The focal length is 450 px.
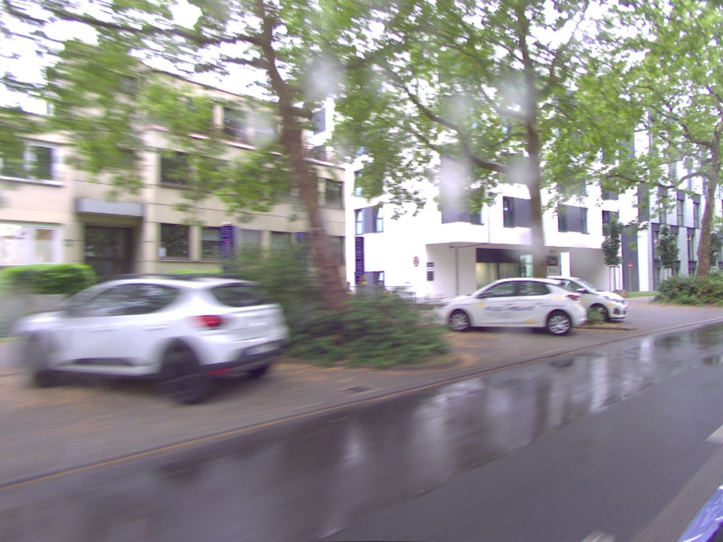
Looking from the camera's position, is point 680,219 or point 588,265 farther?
point 680,219

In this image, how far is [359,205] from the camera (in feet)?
117

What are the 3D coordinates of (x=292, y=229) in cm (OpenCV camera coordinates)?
(-131, -75, 855)

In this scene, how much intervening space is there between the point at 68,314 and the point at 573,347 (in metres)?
9.18

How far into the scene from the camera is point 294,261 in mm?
10032

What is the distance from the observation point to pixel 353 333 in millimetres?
8065

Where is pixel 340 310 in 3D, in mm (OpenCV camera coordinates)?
(-399, 707, 8508)

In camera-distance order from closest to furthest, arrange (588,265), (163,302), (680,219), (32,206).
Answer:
1. (163,302)
2. (32,206)
3. (588,265)
4. (680,219)

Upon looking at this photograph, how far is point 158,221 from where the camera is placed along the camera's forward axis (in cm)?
1753

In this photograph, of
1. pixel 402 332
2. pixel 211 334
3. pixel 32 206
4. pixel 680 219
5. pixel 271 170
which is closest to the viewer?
pixel 211 334

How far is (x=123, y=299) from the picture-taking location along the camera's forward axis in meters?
6.17

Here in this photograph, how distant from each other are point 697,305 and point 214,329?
23.6m

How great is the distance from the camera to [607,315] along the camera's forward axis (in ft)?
46.5

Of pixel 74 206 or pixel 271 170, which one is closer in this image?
pixel 271 170

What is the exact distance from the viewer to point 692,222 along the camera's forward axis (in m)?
46.7

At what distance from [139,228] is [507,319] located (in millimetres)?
14350

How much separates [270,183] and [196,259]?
22.7 feet

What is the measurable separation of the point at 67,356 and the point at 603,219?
4018 cm

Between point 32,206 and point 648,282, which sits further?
point 648,282

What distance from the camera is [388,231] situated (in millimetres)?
33291

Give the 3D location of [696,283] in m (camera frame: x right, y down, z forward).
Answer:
(16.84, 0.59, 22.09)

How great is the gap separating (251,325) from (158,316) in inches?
46.4

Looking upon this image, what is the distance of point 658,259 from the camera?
42.7m
